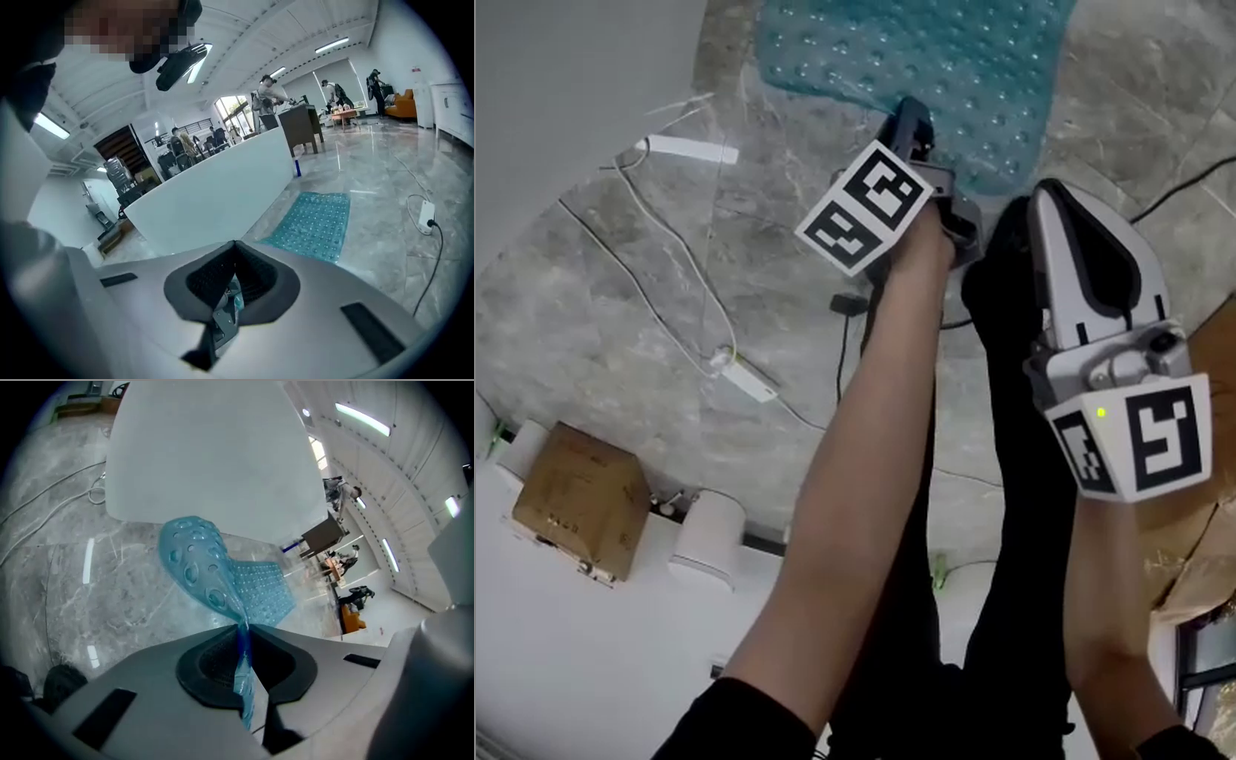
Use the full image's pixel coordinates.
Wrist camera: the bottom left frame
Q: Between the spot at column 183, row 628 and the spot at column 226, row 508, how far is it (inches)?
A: 18.4 in.
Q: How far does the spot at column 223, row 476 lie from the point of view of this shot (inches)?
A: 11.5 in.
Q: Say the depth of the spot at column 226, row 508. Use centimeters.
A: 43.4 cm.
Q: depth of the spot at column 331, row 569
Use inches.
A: 94.6 in.
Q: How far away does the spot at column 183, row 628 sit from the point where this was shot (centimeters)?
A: 29.2 cm.
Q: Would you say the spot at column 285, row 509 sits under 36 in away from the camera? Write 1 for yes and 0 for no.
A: 1
